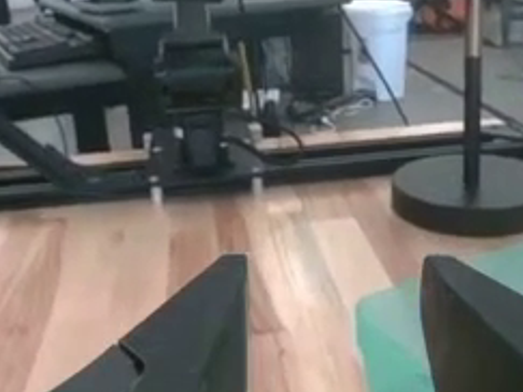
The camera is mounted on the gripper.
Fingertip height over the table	22.2 centimeters
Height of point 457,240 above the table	0.0 centimeters
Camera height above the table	27.7 centimeters
